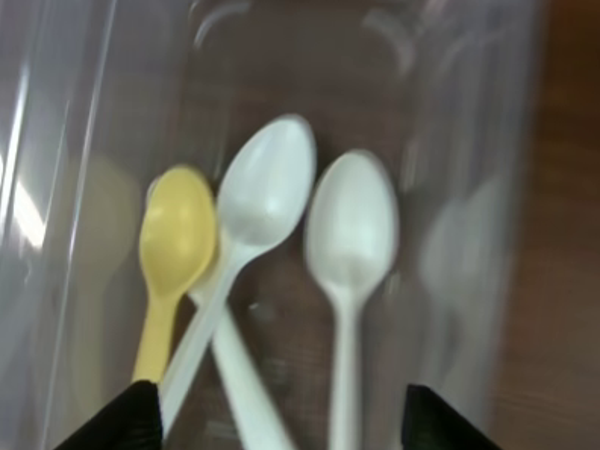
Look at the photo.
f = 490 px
Q1. What depth would a depth sensor at the camera report for point (x=290, y=53)?
A1. The depth is 0.228 m.

Q2. How far away from the viewer does point (x=523, y=244) sit?
A2. About 0.222 m from the camera.

Q3. i need the depth for point (x=499, y=388)
A3. Around 0.220 m.

